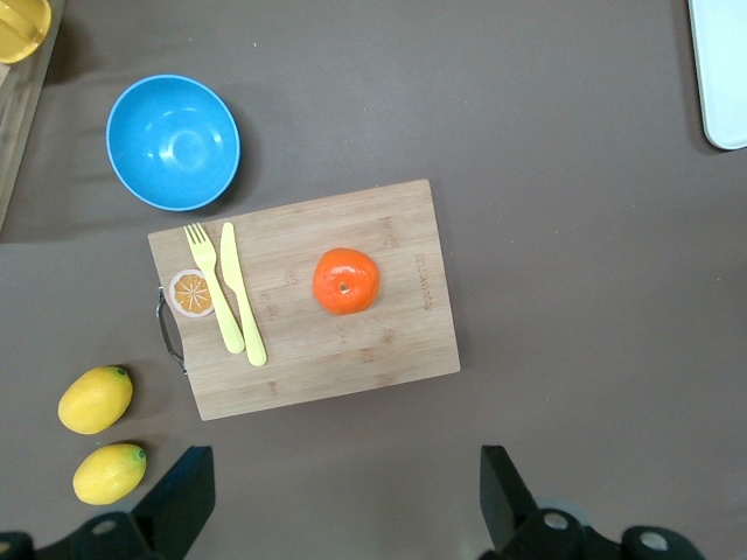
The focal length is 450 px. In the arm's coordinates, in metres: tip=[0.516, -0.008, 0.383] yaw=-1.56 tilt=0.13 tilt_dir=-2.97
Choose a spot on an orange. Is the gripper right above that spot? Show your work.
Orange: at (347, 281)
Spot straight below the gripper: (360, 278)
Gap right in the picture ≈ -0.014 m
Gap up in the picture ≈ -0.003 m
Picture right, in the arm's axes = (cos(yaw), sin(yaw)) = (cos(-1.56), sin(-1.56)) = (0.011, -1.000)
Picture up, in the arm's axes = (-sin(yaw), cos(yaw)) = (1.000, 0.011)
Move = gap right × picture right + gap up × picture up = -0.014 × (0.011, -1.000) + (-0.003) × (1.000, 0.011) = (-0.003, 0.014) m
Target = tip + move = (0.516, -0.008) + (-0.003, 0.014) = (0.513, 0.006) m
Distance to move = √((-0.003)² + 0.014²) = 0.014 m
Lined up (within 0.02 m)? 0.014 < 0.02, so yes
